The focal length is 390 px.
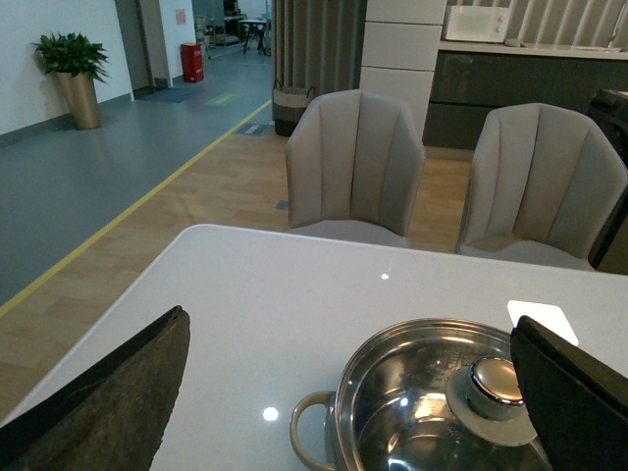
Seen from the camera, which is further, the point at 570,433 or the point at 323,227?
the point at 323,227

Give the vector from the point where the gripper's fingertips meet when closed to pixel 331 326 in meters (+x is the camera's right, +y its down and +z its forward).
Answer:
(0.019, 0.112, 0.516)

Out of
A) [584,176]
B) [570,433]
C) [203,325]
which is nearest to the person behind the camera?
[570,433]

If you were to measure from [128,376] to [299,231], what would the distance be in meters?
1.38

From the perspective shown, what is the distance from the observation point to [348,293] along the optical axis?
2.252 ft

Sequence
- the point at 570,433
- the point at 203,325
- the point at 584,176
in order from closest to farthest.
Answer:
the point at 570,433
the point at 203,325
the point at 584,176

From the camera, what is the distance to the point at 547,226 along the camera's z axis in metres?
1.39

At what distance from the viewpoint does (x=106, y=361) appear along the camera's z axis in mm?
76

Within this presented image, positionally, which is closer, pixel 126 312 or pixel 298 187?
pixel 126 312

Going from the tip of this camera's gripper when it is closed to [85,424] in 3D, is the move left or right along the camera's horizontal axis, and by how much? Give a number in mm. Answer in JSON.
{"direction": "left", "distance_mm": 45}

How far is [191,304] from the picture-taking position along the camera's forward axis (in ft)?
2.13

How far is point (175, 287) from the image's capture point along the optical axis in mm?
685

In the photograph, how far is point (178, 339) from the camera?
9.2 cm

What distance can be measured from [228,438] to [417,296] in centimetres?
38.9

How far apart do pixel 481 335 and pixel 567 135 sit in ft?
3.89

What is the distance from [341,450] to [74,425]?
0.28m

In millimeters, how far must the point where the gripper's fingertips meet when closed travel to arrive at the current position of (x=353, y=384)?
270

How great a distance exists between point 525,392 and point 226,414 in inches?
17.52

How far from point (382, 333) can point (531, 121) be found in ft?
4.05

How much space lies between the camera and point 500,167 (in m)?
1.31

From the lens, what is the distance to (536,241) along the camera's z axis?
56.06 inches

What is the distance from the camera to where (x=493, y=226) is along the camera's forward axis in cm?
141.1

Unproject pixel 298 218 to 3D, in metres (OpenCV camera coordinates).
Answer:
(-0.055, -0.086, 1.477)

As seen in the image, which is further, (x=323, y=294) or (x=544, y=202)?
(x=544, y=202)

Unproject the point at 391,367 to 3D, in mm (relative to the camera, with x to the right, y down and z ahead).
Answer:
(76, 124, 384)

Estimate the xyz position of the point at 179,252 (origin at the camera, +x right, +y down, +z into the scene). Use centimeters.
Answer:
(-26.7, 2.3, 77.8)

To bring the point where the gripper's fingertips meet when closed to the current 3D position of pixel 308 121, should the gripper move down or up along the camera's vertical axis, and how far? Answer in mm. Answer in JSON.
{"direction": "up", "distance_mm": 432}
